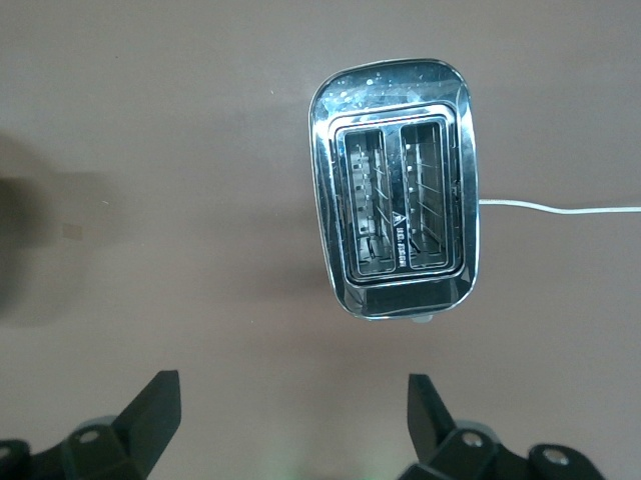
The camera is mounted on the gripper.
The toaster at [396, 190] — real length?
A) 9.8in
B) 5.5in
A) 9.8in

